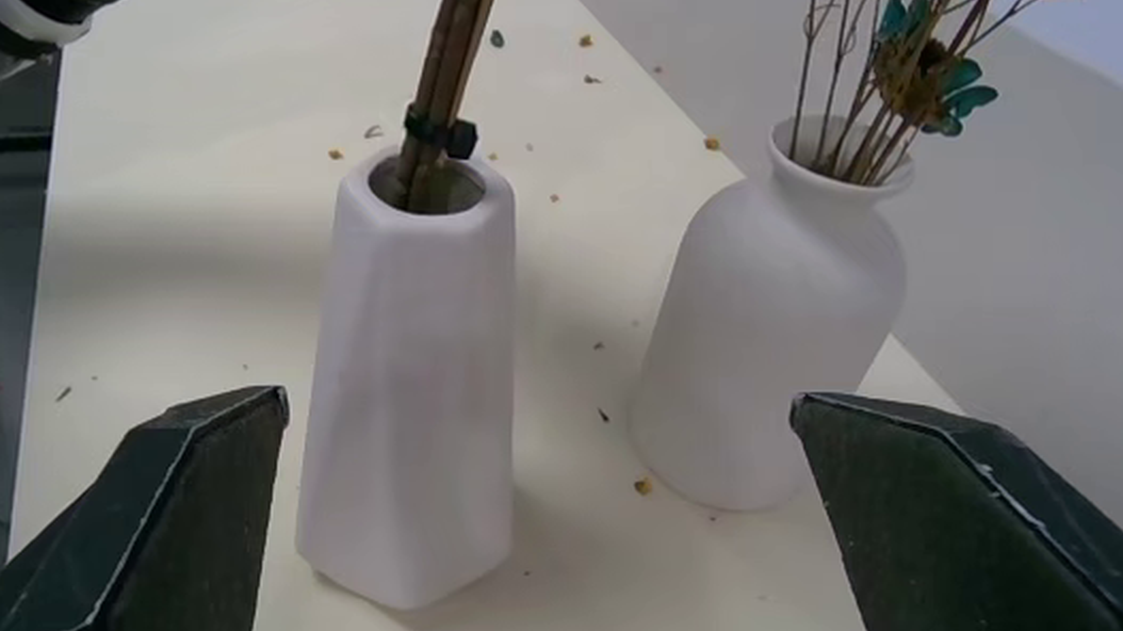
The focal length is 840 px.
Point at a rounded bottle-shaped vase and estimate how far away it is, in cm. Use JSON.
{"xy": [768, 342], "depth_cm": 28.4}
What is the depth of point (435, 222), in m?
0.21
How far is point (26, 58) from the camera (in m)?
0.32
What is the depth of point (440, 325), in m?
0.22
